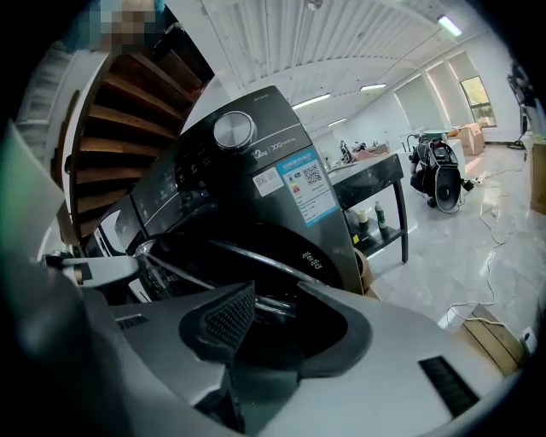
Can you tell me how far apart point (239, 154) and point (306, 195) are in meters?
0.123

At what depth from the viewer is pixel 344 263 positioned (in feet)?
0.767

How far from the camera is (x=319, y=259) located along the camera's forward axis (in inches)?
9.06

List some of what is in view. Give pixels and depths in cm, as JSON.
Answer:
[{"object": "black table", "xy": [375, 183], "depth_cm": 57.2}]

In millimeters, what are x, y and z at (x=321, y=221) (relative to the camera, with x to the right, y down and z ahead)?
(77, 3, 208)

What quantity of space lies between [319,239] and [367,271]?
18.66 inches

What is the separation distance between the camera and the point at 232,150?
6.79 inches

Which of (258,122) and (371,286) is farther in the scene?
(371,286)

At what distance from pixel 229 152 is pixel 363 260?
628mm

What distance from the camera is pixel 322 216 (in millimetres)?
206

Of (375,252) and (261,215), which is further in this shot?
(375,252)

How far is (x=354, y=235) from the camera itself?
86.3 centimetres

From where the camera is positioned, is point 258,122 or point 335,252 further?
point 335,252

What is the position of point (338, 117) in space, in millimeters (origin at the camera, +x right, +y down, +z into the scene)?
(2772, -4492, 4434)

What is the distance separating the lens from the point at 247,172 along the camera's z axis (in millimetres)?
187

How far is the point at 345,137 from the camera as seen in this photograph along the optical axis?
4.800m

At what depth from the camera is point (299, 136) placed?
0.591 feet

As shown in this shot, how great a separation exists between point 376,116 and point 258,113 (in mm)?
7266
